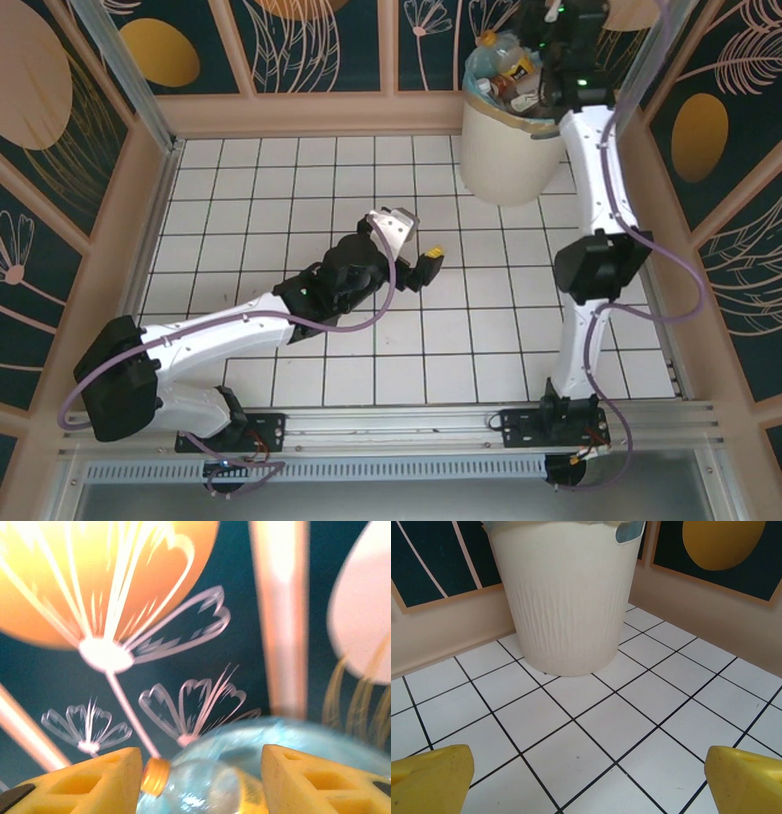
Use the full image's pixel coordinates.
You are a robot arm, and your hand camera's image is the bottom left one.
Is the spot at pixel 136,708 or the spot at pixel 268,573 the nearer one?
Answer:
That would be the spot at pixel 268,573.
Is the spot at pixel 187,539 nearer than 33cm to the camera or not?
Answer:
yes
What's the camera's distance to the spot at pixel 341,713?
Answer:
Estimated at 32.1cm.
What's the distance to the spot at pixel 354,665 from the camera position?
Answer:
27.8cm.
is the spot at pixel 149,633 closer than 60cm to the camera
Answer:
yes
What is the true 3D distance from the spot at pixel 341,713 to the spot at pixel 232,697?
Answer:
I get 15.4cm.
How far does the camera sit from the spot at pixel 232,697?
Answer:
30.0cm, roughly.
